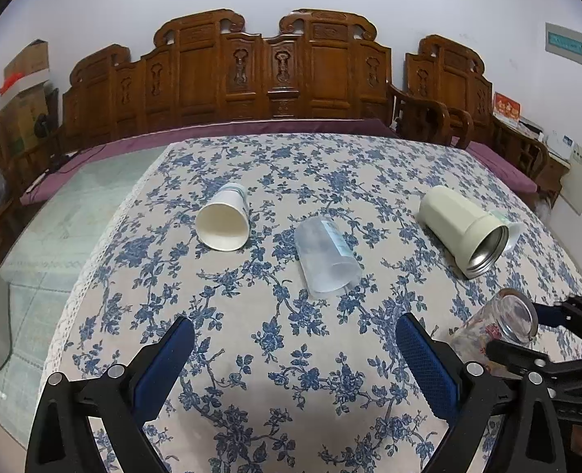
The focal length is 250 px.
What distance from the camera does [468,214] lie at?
0.882 ft

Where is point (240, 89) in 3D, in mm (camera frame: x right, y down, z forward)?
(-265, -771, 1136)

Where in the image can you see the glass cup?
(496, 324)

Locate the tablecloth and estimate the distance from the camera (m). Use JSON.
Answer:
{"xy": [296, 165], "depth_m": 0.515}

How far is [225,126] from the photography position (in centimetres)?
110.6

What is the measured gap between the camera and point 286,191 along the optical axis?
431 mm

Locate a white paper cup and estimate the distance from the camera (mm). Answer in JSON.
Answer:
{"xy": [225, 224], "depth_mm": 304}

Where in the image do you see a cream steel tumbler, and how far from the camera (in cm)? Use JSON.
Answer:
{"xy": [464, 230], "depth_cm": 26.4}

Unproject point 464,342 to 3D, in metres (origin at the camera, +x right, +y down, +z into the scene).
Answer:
(0.150, 0.090, 0.165)

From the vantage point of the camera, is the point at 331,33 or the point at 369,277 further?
the point at 331,33

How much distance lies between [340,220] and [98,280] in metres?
0.37

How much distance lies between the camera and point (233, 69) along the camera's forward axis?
108.1 centimetres

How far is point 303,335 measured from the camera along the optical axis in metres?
0.23

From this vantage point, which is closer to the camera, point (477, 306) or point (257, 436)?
point (257, 436)

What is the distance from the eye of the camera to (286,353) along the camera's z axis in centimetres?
22.0

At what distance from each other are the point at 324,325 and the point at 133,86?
157.4 centimetres

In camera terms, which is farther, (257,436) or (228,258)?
(228,258)

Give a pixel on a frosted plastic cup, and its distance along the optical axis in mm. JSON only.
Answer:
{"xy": [325, 255], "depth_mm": 247}

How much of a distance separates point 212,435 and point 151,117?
1.50 meters

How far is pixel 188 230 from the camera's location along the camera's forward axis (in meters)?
0.35

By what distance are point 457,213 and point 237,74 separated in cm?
125.9

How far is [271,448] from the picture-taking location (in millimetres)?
150
